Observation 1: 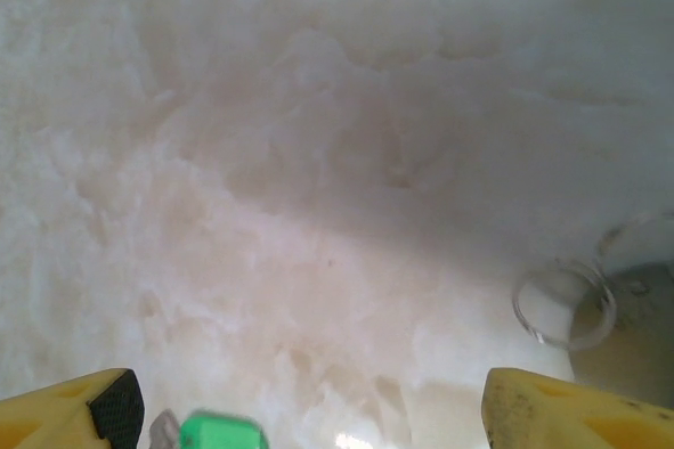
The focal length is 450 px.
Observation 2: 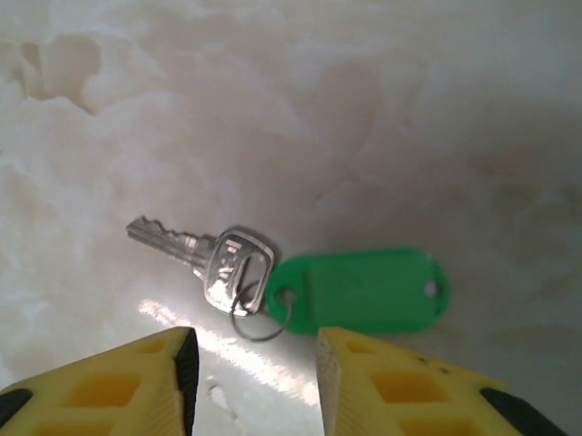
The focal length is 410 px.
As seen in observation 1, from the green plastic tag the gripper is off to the right.
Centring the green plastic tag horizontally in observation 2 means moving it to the left.
